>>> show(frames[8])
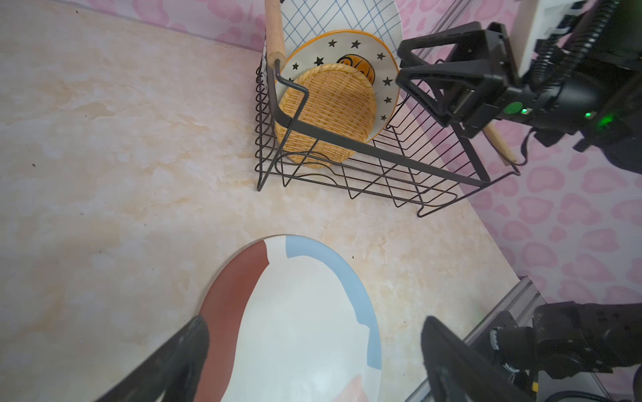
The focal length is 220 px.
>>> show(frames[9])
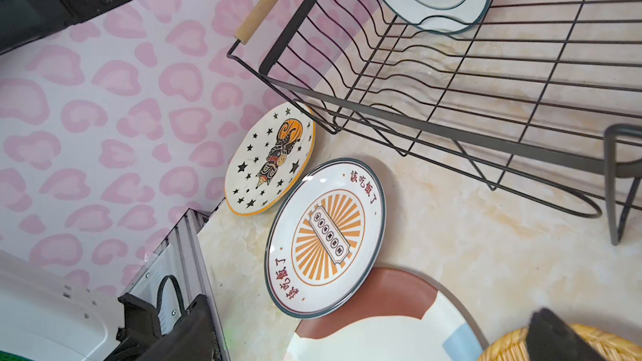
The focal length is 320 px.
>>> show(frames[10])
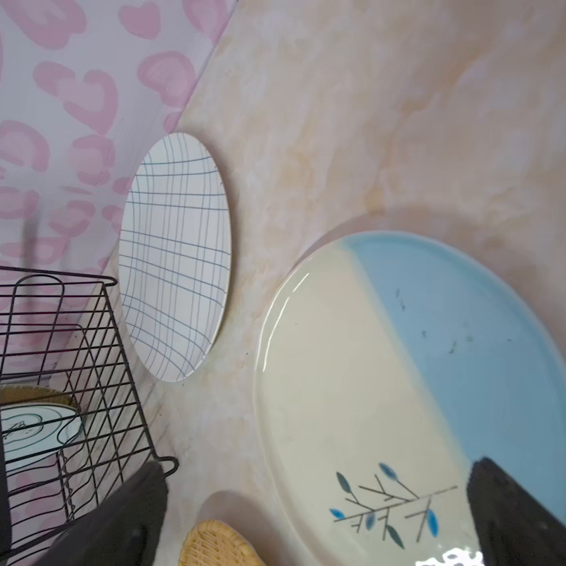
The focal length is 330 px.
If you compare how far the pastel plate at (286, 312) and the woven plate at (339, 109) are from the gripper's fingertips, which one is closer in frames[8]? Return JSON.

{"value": "pastel plate"}

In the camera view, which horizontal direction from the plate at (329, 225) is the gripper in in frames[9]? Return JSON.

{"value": "right"}

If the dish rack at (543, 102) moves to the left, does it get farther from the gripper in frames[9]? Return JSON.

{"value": false}

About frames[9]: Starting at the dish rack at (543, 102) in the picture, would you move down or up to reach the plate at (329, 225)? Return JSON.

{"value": "down"}

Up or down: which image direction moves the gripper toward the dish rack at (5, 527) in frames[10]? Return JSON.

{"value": "down"}

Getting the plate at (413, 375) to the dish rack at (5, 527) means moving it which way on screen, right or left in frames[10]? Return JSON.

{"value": "left"}

